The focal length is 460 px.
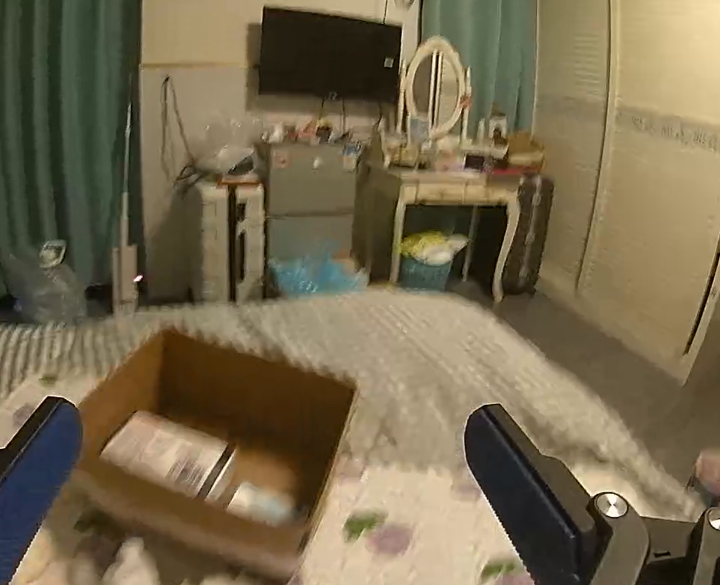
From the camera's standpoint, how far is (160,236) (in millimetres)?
2070

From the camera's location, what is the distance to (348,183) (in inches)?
77.80

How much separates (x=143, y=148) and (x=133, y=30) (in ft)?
1.886

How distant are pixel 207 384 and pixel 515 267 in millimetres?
2290

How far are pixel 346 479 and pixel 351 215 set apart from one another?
1.661 metres

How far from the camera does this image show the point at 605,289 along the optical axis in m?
2.261

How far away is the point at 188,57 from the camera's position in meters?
1.808

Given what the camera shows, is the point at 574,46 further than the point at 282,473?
Yes

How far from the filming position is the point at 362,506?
17.27 inches

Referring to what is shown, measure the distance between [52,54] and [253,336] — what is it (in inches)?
73.68

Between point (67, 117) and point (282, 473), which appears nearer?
point (282, 473)

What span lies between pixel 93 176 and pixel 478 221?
2.061 metres

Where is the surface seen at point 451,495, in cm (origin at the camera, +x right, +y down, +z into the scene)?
(10.4, 21.4, 45.6)

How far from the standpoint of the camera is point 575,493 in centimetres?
7.9

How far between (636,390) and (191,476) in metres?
1.968

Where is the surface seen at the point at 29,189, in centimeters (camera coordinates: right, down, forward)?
(-153.8, -48.1, 173.8)

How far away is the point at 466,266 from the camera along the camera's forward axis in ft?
8.623

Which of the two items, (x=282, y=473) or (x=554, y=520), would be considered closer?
(x=554, y=520)

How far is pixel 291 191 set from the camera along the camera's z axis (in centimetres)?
186.5

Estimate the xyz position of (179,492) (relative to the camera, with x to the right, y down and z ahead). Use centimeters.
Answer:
(-12.3, 14.5, 29.1)

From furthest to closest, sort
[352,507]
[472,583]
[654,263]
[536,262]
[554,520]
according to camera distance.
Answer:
[536,262]
[654,263]
[352,507]
[472,583]
[554,520]

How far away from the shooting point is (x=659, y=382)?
71.25 inches

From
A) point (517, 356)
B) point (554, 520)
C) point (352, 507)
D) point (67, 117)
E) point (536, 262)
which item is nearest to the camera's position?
point (554, 520)
